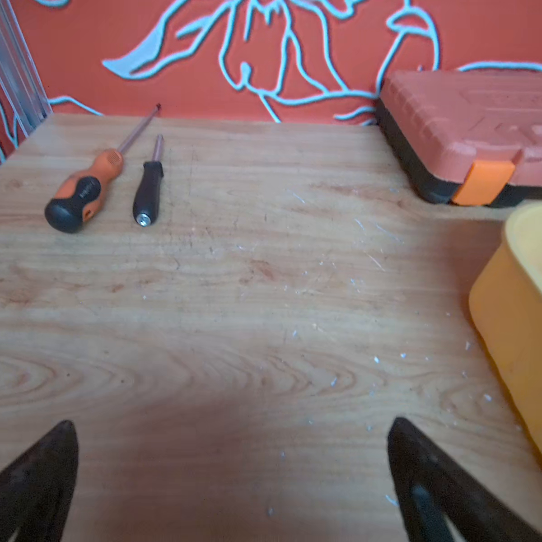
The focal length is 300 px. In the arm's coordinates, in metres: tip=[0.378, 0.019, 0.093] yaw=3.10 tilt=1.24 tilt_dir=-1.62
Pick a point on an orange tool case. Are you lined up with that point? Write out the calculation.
Orange tool case: at (519, 132)
Where the gripper would land if it went straight down: (229, 488)
Error right in the image ≈ 0.263 m
Error up in the image ≈ 0.239 m
Image right, in the arm's axes = (cos(yaw), sin(yaw)) = (cos(3.10), sin(3.10)) = (-0.999, 0.042)
Image up, in the arm's axes = (-sin(yaw), cos(yaw)) = (-0.042, -0.999)
Move = error right · image right + error up · image up = 0.263 · (-0.999, 0.042) + 0.239 · (-0.042, -0.999) = (-0.273, -0.228) m
Target = tip + move = (0.378, 0.019) + (-0.273, -0.228) = (0.105, -0.209) m
Length of the move = √((-0.273)² + (-0.228)²) = 0.356 m
Lined up (within 0.02 m)? 0.356 ≥ 0.02, so no
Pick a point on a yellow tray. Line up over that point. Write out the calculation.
Yellow tray: at (541, 376)
Where the gripper would land if it went straight down: (229, 488)
Error right in the image ≈ 0.154 m
Error up in the image ≈ 0.035 m
Image right, in the arm's axes = (cos(yaw), sin(yaw)) = (cos(3.10), sin(3.10)) = (-0.999, 0.042)
Image up, in the arm's axes = (-sin(yaw), cos(yaw)) = (-0.042, -0.999)
Move = error right · image right + error up · image up = 0.154 · (-0.999, 0.042) + 0.035 · (-0.042, -0.999) = (-0.155, -0.028) m
Target = tip + move = (0.378, 0.019) + (-0.155, -0.028) = (0.223, -0.009) m
Length of the move = √((-0.155)² + (-0.028)²) = 0.158 m
Already lined up (within 0.02 m)? 0.158 ≥ 0.02, so no
